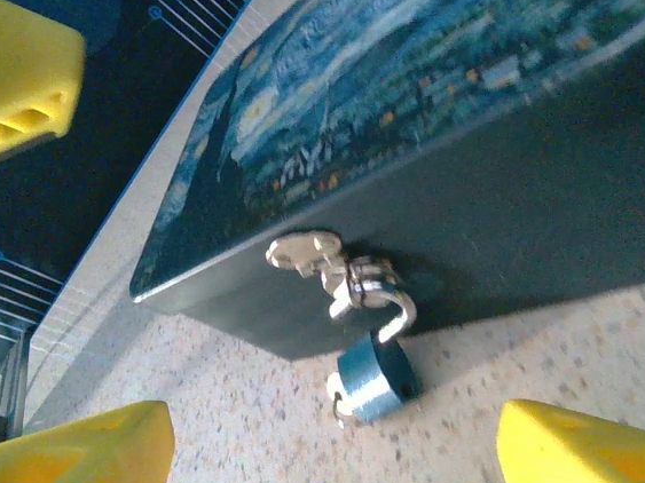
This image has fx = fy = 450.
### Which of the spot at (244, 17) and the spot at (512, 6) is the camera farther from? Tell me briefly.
It's the spot at (244, 17).

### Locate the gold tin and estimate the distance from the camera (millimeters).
This image doesn't seem to have a gold tin in it.

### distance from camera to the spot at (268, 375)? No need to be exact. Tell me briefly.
Around 204 mm.

